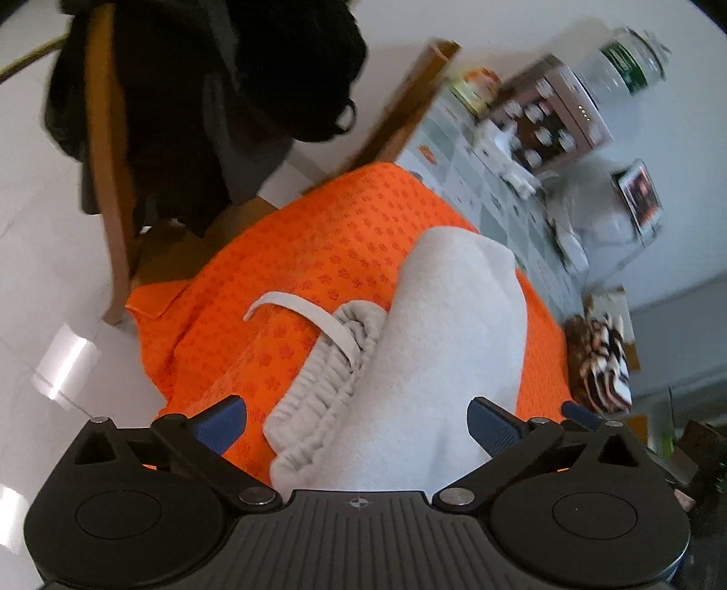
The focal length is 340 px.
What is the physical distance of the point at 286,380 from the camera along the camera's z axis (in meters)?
0.264

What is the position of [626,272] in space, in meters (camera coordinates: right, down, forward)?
(1.276, -0.218, 1.252)

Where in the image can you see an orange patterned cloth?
(317, 236)

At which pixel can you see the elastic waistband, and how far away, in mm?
(326,377), 260 mm

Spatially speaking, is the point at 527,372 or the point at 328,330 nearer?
the point at 328,330

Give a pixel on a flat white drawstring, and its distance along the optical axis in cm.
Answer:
(313, 318), 28.0 cm

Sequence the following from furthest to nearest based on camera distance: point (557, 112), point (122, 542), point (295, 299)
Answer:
point (557, 112) → point (295, 299) → point (122, 542)

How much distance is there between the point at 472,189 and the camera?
62.6 cm

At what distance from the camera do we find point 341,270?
33.5 cm

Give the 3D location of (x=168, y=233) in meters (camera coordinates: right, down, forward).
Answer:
(-0.353, -0.157, 0.550)

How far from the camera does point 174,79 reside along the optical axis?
25.1 centimetres

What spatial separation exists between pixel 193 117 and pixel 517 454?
43.3 centimetres

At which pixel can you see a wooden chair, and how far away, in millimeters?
[108,191], 307 millimeters

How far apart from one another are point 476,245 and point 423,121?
1.561 feet

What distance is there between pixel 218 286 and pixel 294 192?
3.182ft

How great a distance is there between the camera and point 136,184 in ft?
1.164

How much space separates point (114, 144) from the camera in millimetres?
256

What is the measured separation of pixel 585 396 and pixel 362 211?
2.154ft

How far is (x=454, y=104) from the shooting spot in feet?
2.583

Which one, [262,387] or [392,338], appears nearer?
[392,338]

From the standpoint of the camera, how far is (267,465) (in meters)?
0.227
